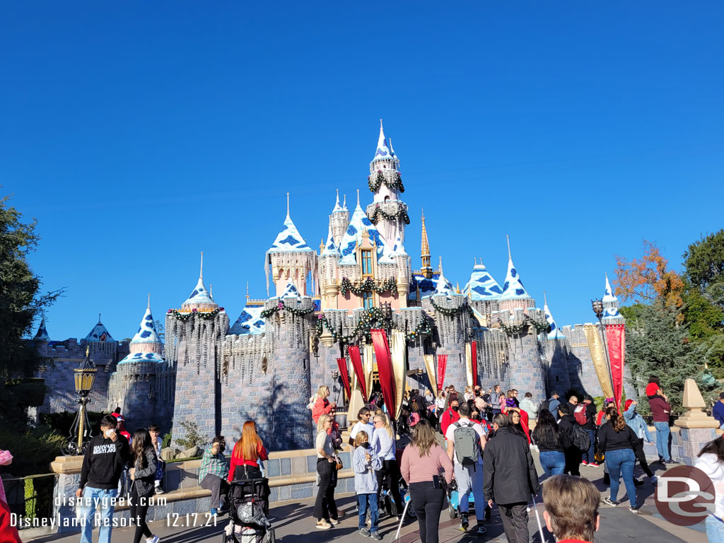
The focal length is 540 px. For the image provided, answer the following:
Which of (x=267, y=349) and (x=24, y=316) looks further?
(x=267, y=349)

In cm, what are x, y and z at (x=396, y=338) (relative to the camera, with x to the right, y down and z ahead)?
(97, 185, 1505)

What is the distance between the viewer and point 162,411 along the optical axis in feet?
104

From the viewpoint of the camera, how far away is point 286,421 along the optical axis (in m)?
27.4

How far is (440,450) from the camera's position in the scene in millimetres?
6016

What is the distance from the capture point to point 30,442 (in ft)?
48.3

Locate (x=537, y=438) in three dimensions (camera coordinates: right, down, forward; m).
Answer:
(2.47, 2.34, 7.66)

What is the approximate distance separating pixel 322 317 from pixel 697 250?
28.0 metres

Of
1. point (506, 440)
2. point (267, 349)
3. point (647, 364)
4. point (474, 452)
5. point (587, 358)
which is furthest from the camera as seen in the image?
point (587, 358)

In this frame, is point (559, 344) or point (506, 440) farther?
point (559, 344)

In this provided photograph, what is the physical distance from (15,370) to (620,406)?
78.9ft

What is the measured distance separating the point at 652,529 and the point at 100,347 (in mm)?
34340

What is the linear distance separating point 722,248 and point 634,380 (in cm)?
2332

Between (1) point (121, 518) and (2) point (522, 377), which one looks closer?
(1) point (121, 518)

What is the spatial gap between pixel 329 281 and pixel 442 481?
2426cm

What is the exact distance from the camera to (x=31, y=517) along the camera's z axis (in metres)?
7.92

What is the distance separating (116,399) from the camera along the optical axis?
105ft

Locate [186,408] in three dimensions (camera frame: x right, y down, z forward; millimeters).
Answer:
(-9322, 7259, 28891)

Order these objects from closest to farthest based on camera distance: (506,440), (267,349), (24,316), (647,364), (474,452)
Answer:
(506,440)
(474,452)
(647,364)
(24,316)
(267,349)

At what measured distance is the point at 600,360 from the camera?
14641mm

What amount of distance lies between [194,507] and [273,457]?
180 cm

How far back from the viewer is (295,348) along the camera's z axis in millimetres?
27906

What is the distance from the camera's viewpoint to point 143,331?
33219 millimetres
